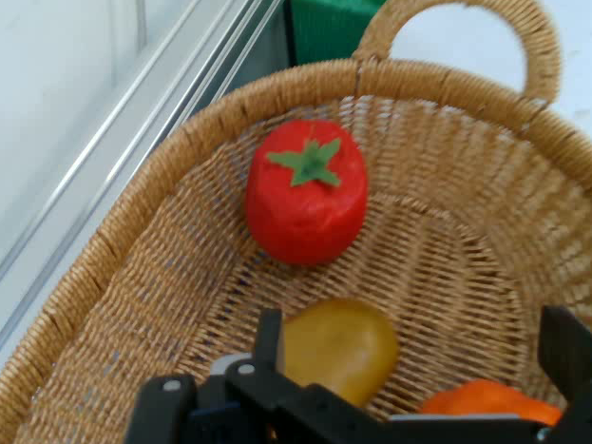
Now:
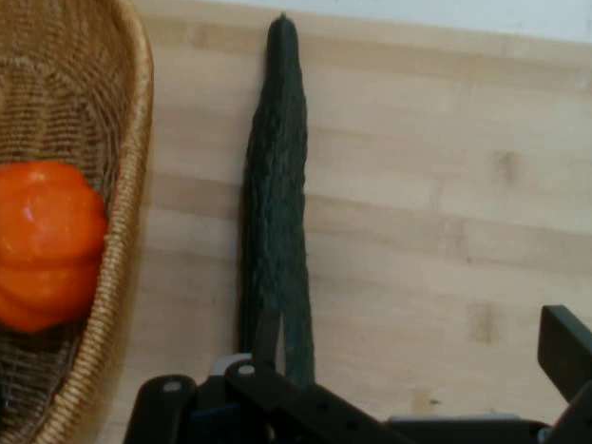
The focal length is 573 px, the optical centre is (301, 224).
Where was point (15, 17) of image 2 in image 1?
[451, 170]
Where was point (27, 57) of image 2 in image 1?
[448, 213]
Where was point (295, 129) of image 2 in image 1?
out of view
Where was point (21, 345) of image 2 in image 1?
out of view
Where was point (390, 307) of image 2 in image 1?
out of view
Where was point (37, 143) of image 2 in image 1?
[450, 318]
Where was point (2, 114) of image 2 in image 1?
[414, 271]
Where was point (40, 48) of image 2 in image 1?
[465, 209]
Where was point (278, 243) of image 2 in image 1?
out of view
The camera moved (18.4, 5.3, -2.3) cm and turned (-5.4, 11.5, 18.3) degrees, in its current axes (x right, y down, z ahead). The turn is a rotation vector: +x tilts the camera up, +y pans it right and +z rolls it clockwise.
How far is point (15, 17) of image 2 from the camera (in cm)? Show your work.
In image 1: (451, 170)
Lens distortion: small
Corrected for the turn = (451, 170) rotated by (5.4, -11.5, -18.3) degrees = (303, 92)
Disparity in x = 303 − 15 = 288 px
Pixels from centre = 303 − 301 = 2 px
Depth = (focal length × move right − pixels from centre × move ahead) / disparity = (573 × 18.4 − 2 × (-2.3)) / 288 = (10543.2 − (-4.6)) / 288 = 10547.8 / 288 = 36.6 cm
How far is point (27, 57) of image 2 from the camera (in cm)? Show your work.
In image 1: (448, 213)
Lens distortion: small
Corrected for the turn = (448, 213) rotated by (5.4, -11.5, -18.3) degrees = (313, 134)
Disparity in x = 313 − 27 = 286 px
Pixels from centre = 313 − 301 = 12 px
Depth = (focal length × move right − pixels from centre × move ahead) / disparity = (573 × 18.4 − 12 × (-2.3)) / 286 = (10543.2 − (-27.6)) / 286 = 10570.8 / 286 = 37.0 cm
